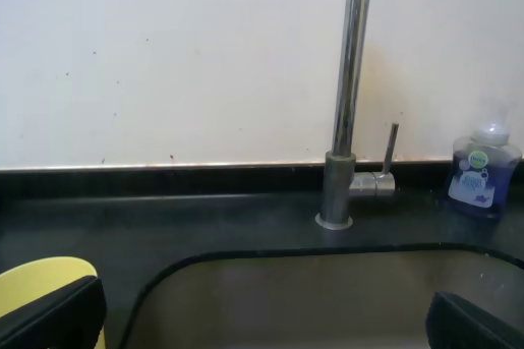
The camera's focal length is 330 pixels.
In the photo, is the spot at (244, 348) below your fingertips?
yes
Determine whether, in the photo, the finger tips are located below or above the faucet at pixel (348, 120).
below
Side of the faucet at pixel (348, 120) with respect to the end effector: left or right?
right
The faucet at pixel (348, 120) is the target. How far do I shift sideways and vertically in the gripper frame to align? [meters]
right 0.091m, down 0.044m
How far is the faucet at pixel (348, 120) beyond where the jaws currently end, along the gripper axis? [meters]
0.315m
